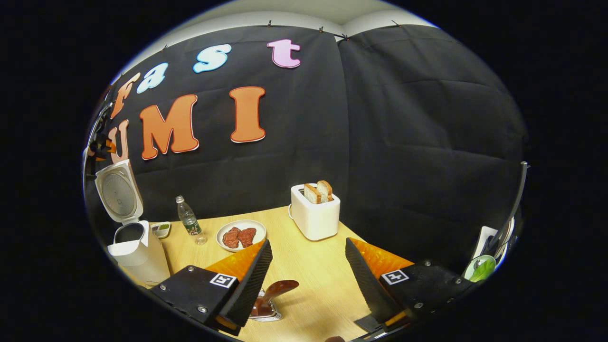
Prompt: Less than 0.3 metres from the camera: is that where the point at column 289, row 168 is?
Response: No

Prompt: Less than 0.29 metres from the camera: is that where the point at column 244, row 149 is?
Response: No

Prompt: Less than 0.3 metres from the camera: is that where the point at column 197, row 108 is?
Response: No

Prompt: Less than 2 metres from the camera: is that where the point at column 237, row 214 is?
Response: Yes

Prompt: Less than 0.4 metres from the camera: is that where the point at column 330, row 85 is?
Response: No

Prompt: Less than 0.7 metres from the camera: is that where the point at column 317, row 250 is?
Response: Yes

